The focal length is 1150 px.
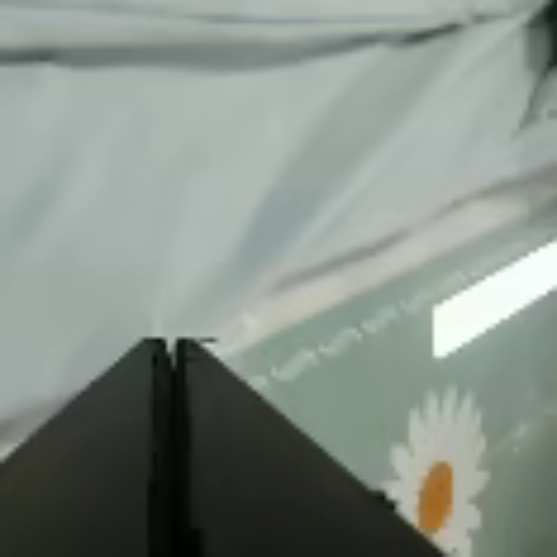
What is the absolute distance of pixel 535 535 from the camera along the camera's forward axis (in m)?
0.72

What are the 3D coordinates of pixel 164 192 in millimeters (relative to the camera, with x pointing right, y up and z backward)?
(-40, 30, -401)

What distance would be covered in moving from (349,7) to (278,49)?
0.05 metres

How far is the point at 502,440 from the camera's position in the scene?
66.7cm

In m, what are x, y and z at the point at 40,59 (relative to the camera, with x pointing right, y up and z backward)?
(-0.072, 0.067, -0.341)

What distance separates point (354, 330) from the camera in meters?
0.52

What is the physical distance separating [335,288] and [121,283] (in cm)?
14.0

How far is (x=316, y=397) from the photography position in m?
0.50

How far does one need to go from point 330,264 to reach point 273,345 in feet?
0.17

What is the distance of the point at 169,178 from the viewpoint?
402 millimetres

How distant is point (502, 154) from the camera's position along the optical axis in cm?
62.1

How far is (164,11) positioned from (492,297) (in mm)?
308

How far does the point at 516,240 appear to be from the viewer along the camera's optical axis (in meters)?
0.65

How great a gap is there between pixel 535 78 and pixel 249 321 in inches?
10.83

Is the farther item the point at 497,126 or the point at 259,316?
the point at 497,126

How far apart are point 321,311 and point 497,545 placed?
0.25 m

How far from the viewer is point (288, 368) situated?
1.572 ft

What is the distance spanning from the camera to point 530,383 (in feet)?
2.27

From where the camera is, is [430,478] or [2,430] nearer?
[2,430]

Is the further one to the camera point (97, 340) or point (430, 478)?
point (430, 478)

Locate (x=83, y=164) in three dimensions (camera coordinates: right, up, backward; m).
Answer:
(-0.062, 0.037, -0.362)
